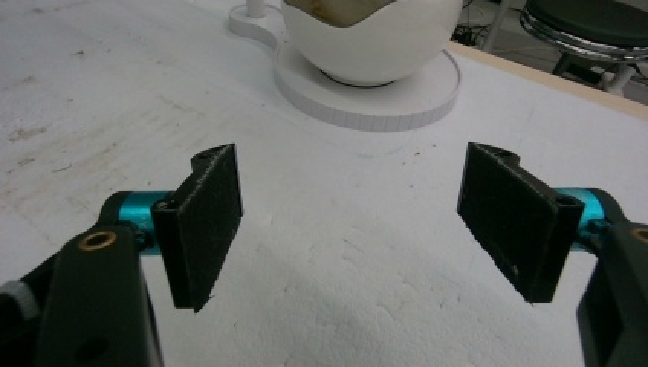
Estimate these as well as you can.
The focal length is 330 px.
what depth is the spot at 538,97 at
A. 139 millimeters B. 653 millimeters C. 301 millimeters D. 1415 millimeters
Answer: C
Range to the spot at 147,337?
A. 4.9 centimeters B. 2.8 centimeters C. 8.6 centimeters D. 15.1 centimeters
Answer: A
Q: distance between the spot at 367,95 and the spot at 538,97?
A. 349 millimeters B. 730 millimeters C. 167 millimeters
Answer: C
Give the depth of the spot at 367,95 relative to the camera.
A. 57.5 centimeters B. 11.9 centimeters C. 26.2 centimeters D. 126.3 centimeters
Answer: C
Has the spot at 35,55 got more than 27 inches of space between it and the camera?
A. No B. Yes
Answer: A
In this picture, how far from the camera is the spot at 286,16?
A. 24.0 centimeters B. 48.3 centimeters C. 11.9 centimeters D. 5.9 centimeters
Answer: A
